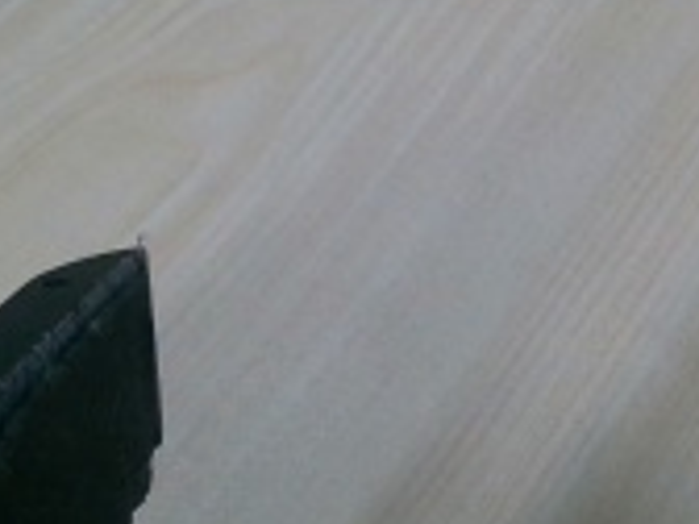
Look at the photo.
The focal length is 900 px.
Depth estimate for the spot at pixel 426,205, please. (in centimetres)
about 16.5 cm
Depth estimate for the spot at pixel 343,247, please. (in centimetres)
about 16.2 cm
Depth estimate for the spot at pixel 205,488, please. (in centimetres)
about 14.5 cm
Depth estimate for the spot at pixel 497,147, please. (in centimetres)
about 16.9 cm
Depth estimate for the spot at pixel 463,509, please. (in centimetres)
about 13.8 cm
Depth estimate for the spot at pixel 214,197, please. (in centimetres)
about 17.0 cm
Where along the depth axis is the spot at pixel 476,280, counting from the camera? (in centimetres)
about 15.6 cm
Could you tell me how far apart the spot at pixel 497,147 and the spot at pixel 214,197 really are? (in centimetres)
about 5.4 cm
